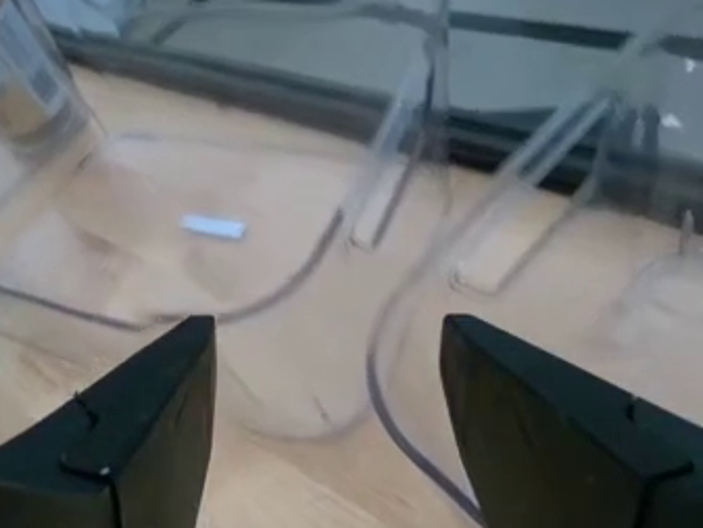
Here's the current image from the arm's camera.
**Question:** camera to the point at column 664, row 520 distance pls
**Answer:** Approx. 6.1 cm

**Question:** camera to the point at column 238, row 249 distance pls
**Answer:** Approx. 32.8 cm

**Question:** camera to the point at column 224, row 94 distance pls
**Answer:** Approx. 39.4 cm

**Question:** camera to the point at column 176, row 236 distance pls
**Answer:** Approx. 34.2 cm

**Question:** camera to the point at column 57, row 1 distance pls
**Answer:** Approx. 200.6 cm

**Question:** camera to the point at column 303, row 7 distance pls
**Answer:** Approx. 199.2 cm

